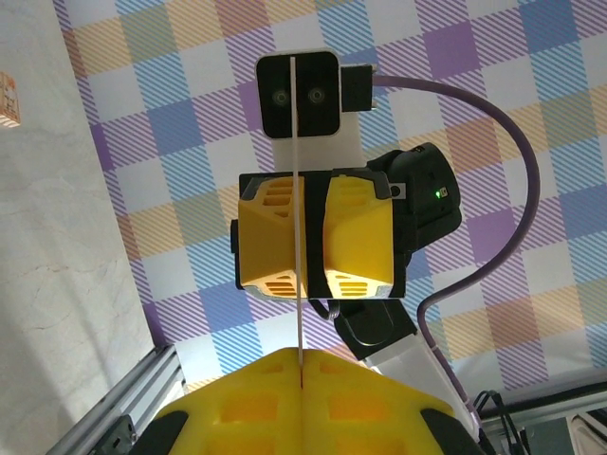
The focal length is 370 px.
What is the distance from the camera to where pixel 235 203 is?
2.306ft

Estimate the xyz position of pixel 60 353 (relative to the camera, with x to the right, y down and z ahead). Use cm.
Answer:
(-27.2, 14.2, 42.2)

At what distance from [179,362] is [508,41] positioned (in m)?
0.864

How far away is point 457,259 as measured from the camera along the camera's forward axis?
0.708m

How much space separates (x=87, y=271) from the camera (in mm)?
512

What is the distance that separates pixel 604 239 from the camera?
0.701 m

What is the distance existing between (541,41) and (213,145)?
0.628 metres

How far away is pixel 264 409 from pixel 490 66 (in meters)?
0.778

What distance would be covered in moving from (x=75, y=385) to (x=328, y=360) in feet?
1.528

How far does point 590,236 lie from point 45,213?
90.3 cm

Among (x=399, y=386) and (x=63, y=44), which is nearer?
(x=399, y=386)

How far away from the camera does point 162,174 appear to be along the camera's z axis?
0.699 meters

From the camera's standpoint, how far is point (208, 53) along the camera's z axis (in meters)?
0.682

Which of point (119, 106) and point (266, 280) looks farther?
point (119, 106)

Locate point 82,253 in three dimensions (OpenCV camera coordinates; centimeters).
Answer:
(-29.8, 3.4, 51.2)

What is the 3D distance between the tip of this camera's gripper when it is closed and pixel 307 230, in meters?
0.107

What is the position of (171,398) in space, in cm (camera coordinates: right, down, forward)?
(-22.5, 30.1, 65.5)

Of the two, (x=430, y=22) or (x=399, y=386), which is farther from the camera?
(x=430, y=22)

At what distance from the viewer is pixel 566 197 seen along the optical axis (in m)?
0.694

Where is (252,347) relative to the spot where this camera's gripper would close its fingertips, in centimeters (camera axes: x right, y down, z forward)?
(-8.9, 19.6, 63.1)

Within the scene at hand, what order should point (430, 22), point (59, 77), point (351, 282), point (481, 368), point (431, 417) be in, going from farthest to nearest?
point (481, 368), point (430, 22), point (59, 77), point (351, 282), point (431, 417)

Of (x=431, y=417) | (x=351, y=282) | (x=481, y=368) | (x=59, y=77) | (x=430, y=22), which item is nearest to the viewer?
(x=431, y=417)

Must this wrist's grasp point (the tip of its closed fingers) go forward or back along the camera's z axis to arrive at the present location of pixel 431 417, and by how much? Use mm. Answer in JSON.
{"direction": "back", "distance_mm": 33}

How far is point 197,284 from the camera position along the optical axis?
71.4 centimetres

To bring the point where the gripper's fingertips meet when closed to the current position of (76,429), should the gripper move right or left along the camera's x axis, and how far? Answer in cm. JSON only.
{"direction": "left", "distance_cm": 25.1}

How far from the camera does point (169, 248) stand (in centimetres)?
70.9

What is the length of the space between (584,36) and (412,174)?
67.2 cm
